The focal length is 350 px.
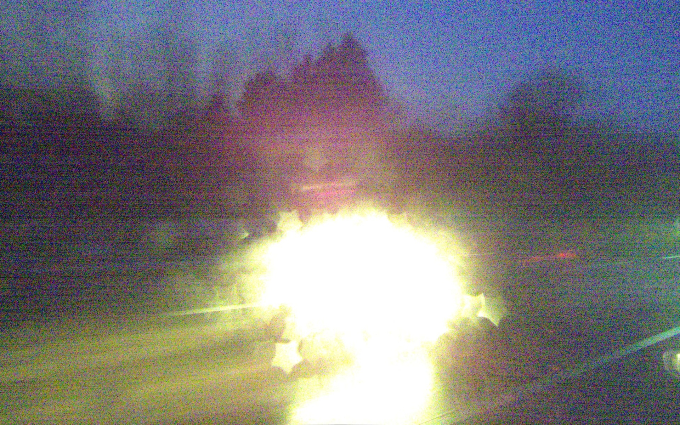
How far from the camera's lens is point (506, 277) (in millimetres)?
5099

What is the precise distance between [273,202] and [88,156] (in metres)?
7.35

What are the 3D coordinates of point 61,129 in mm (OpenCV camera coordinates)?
(-12578, -3654, 15572)

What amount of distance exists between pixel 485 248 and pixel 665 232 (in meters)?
33.7

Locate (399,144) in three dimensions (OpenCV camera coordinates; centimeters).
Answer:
(307, -369, 1892)

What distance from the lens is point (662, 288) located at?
758 cm

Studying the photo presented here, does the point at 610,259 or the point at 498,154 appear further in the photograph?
the point at 498,154

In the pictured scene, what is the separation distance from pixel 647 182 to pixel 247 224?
4422 centimetres

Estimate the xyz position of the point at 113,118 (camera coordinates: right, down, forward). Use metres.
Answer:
(-11.63, -4.72, 17.69)

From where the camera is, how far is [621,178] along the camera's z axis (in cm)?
3155

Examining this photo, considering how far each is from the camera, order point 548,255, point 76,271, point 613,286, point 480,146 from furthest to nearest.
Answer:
point 480,146
point 76,271
point 613,286
point 548,255

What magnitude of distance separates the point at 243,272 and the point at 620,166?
36031 millimetres

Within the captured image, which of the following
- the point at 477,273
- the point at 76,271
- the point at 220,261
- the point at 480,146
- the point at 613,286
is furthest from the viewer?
the point at 480,146

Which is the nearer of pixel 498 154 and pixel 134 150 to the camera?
pixel 134 150

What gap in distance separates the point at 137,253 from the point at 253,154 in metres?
8.68

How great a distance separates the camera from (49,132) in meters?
15.3

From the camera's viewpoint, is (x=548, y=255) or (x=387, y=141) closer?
(x=548, y=255)

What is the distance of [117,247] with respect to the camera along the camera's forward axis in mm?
10786

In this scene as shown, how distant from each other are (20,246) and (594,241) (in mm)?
26130

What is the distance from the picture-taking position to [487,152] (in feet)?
72.6

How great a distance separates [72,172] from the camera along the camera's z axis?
41.4 ft

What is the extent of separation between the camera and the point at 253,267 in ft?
32.7

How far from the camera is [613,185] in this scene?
31091 millimetres
